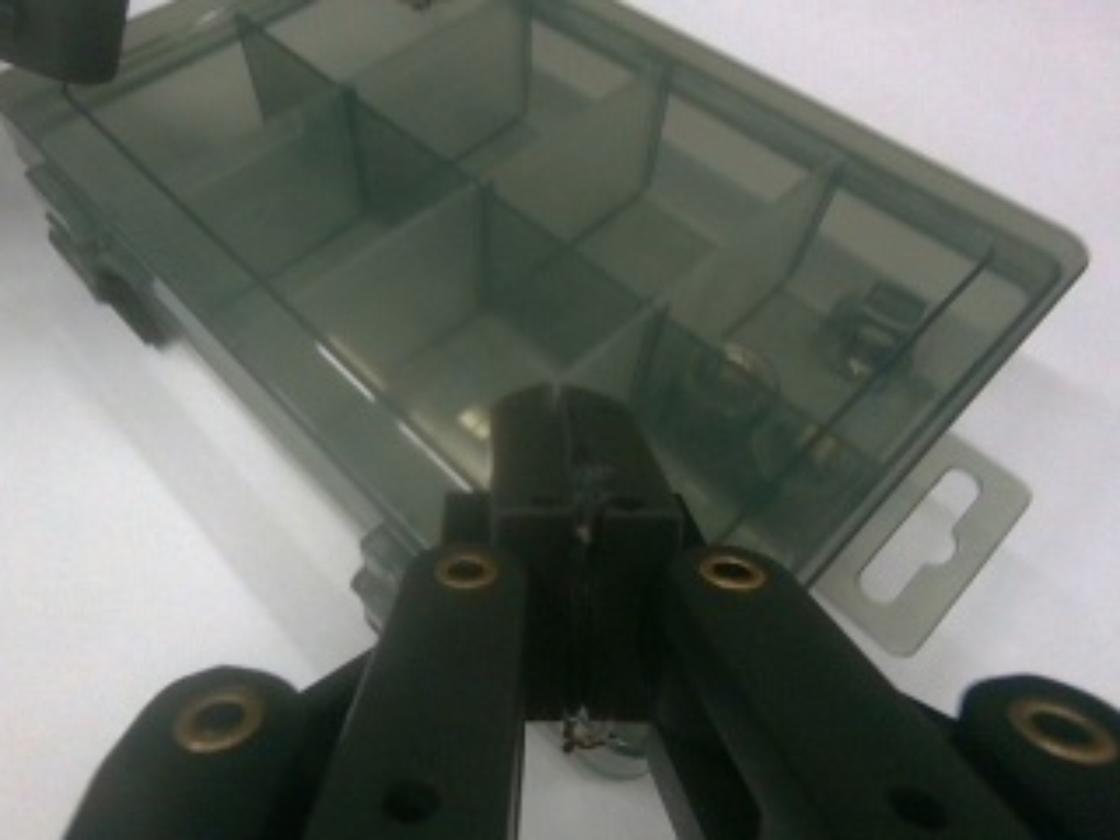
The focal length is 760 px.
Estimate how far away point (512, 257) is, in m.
0.17
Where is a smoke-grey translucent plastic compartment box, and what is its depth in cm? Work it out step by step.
Location: (449, 201)
Edges: (113, 302), (1051, 302)
Span in the image = 1051 - 113 = 938 px
Actual span ≈ 19.6 cm
Distance = focal length · actual span / span in the image = 760 · 19.6 / 938 = 15.9 cm
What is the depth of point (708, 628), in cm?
6.4
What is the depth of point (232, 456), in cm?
17.6
